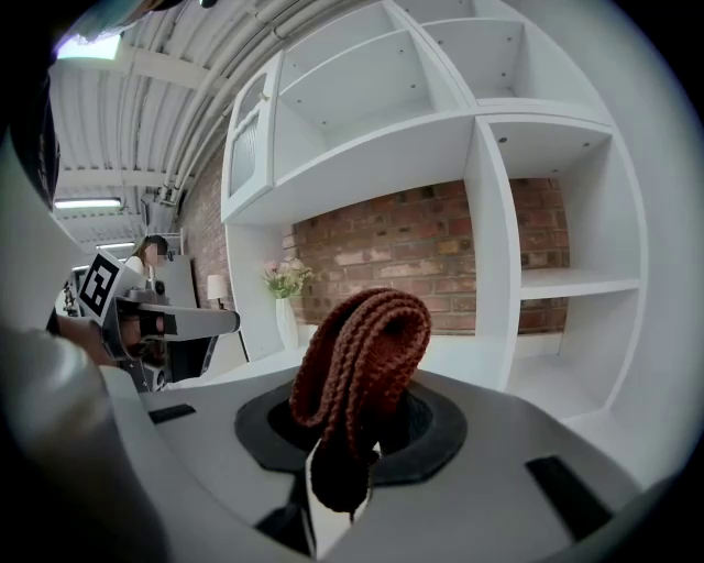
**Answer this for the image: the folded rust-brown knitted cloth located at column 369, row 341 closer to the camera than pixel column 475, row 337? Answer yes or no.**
yes

